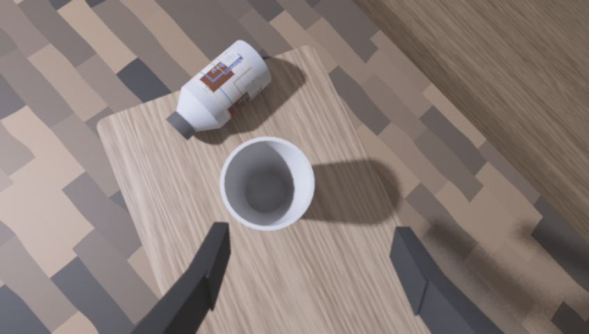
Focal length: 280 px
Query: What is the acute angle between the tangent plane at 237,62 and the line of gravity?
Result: 90 deg
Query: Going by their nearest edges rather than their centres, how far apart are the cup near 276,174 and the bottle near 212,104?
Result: 56mm
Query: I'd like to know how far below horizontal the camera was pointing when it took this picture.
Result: 78 deg
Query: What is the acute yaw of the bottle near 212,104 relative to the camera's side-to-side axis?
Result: 47 deg
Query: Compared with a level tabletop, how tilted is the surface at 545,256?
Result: 0 deg
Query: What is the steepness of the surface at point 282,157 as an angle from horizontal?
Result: 84 deg
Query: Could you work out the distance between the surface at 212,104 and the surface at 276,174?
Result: 98mm
